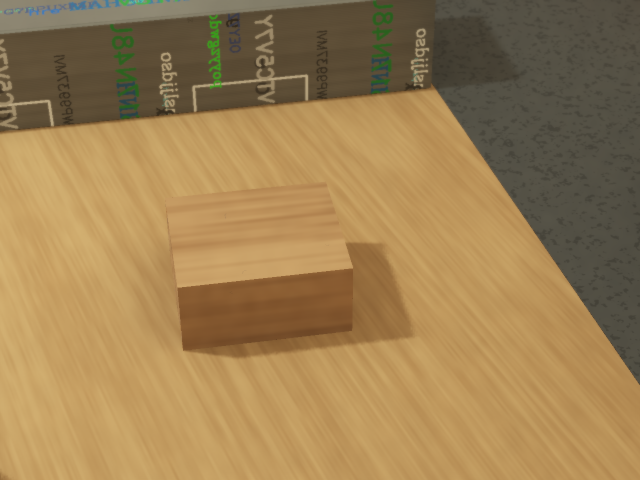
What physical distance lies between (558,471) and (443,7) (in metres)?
0.243

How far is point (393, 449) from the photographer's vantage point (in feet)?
1.053

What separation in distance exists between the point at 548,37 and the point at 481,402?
0.653 feet

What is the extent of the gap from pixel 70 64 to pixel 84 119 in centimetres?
2.1

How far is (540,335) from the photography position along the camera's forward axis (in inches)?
13.97

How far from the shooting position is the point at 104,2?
1.413 feet

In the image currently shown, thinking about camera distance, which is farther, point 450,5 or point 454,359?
point 450,5

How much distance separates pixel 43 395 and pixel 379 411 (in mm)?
87

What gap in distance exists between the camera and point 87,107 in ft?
1.433

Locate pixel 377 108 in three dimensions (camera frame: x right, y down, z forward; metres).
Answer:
(0.020, -0.045, 0.449)

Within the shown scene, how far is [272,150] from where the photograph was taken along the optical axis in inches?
16.85

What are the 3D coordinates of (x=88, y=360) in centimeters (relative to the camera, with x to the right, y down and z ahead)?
(-6.2, 3.2, 34.7)

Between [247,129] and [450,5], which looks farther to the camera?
[450,5]

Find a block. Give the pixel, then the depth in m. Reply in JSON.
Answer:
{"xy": [258, 265], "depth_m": 0.344}

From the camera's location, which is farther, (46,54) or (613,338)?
(46,54)

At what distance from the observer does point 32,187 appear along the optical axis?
411 millimetres

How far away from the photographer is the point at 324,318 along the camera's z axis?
35.2 cm

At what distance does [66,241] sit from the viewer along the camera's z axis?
0.389m
